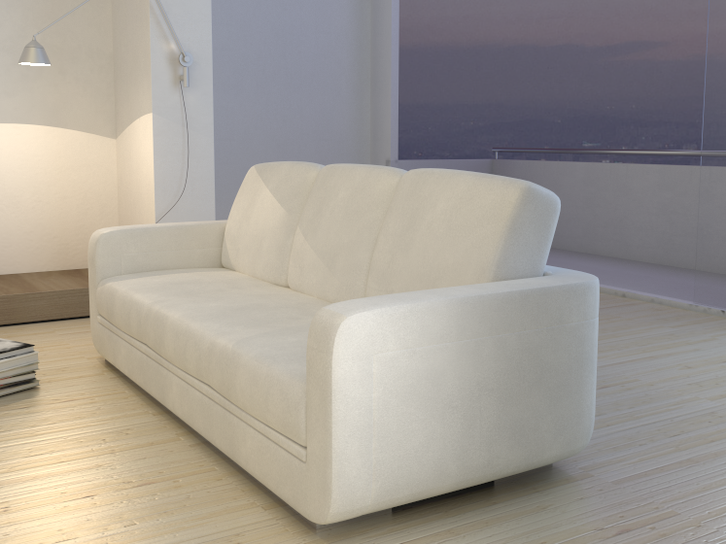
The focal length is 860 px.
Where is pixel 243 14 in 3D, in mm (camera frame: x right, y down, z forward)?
(-951, -2054, 6818)

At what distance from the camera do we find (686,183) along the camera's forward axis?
613 centimetres

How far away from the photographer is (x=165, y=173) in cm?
472

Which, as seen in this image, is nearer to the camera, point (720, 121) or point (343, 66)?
point (720, 121)

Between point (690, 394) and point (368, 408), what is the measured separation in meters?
1.75

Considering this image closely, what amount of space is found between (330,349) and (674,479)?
3.77ft

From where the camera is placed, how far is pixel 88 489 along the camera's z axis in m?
2.38

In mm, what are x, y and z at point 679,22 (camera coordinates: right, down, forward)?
(3555, -2796, 9545)

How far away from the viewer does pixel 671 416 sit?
2.99 m

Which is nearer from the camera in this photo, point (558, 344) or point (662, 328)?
point (558, 344)

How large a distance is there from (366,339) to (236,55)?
5.31m

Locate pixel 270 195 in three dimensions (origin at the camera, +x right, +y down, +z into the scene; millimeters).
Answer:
(-383, -317, 3581)

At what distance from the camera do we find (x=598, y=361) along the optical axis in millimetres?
3723

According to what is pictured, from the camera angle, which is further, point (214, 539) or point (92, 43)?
point (92, 43)

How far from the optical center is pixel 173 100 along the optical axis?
4.69 metres

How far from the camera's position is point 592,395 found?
242 cm

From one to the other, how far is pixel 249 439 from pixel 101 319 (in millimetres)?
1503

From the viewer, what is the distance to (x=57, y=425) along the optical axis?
9.53ft

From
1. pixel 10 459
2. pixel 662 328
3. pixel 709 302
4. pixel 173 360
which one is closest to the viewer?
pixel 10 459

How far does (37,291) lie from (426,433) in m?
3.00

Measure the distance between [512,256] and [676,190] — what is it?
4300 mm

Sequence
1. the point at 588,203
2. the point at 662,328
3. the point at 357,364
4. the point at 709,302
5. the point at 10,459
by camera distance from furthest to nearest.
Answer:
the point at 588,203 > the point at 709,302 > the point at 662,328 > the point at 10,459 > the point at 357,364

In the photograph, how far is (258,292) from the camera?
3.20m
